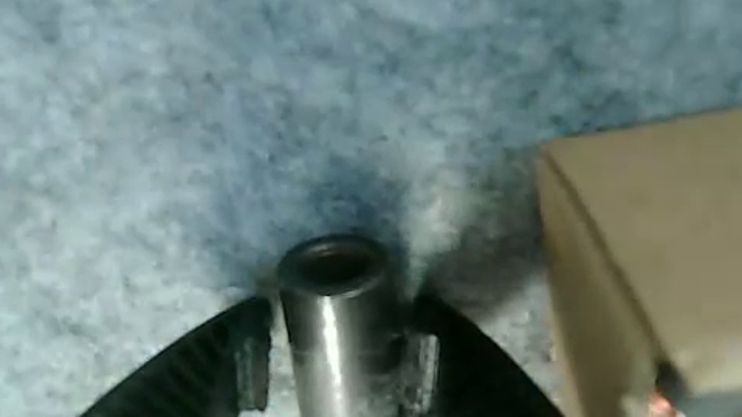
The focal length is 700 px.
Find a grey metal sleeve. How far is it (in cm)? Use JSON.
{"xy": [336, 298], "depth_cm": 9.5}
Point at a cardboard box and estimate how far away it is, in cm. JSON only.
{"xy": [677, 265], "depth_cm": 7.1}
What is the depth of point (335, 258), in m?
0.106
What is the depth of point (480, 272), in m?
0.111
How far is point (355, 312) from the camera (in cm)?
9.7
